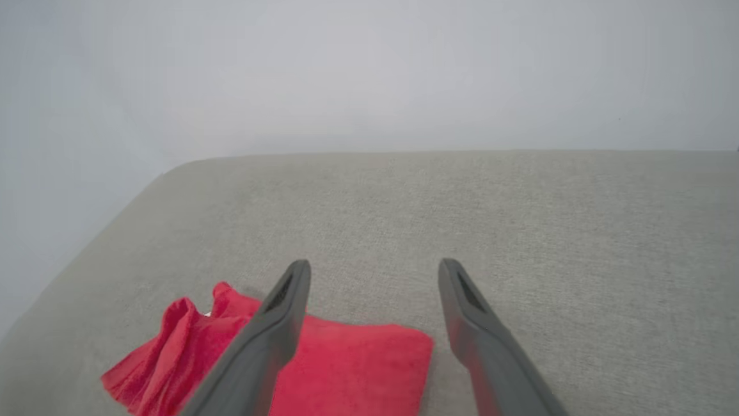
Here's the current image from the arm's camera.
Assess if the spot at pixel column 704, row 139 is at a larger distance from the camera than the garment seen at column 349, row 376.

Yep

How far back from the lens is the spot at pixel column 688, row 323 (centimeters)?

21.1 centimeters

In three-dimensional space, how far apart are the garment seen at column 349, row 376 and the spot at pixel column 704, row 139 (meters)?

0.613 meters

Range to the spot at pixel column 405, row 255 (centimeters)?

30.8 centimeters

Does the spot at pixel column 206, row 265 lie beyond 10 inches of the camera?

Yep

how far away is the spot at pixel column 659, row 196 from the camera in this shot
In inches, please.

11.5 inches

